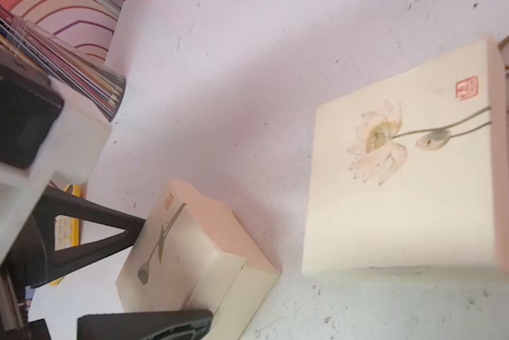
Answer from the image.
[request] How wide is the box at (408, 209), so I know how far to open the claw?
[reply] 3.6 inches
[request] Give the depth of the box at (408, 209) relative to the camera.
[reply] 6.0 inches
